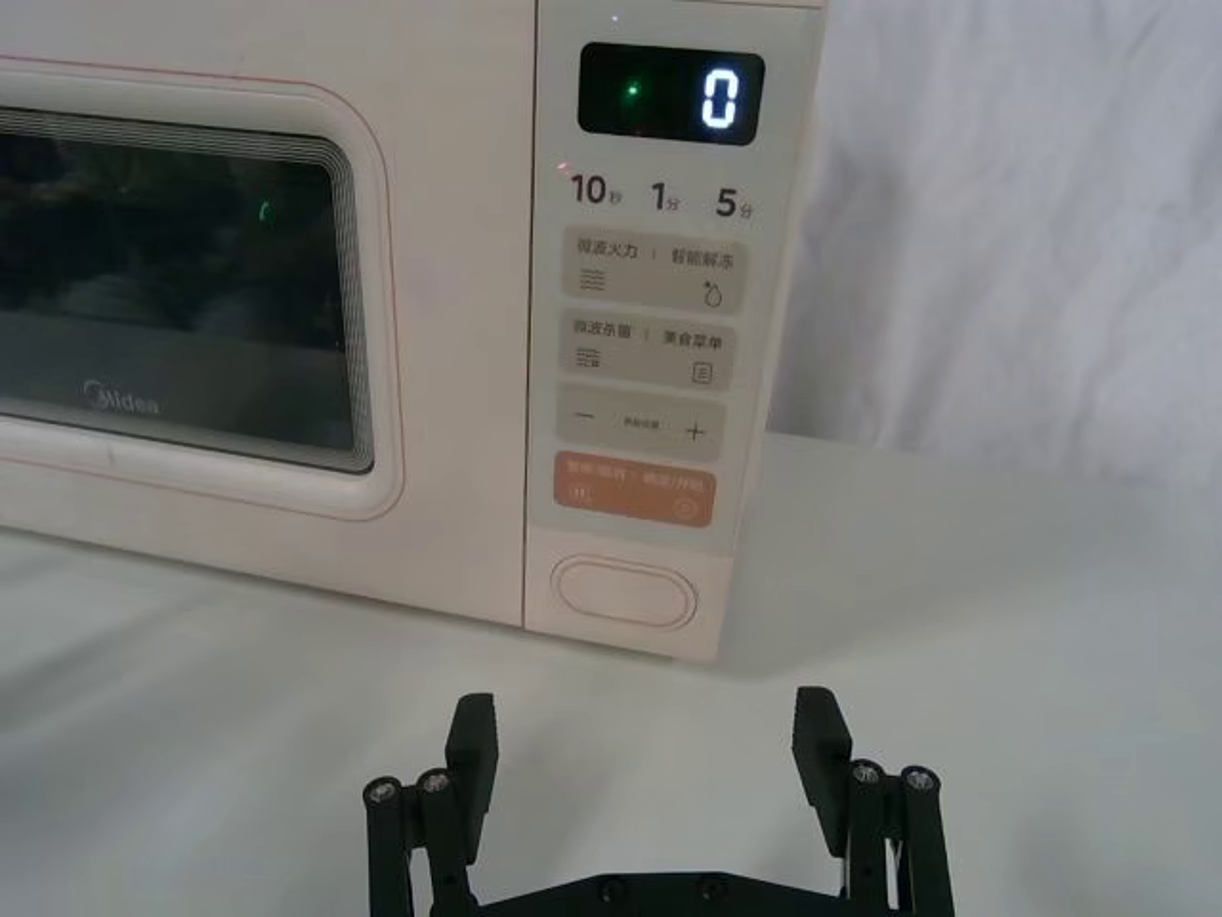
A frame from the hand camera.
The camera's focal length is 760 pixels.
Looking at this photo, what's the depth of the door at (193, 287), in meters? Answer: Around 0.279 m
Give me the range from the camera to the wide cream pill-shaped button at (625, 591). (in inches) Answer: Around 11.6 in
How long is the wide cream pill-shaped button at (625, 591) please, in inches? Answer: Around 2.3 in
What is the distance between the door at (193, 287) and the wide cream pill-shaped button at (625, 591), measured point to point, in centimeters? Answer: Around 19.9 cm
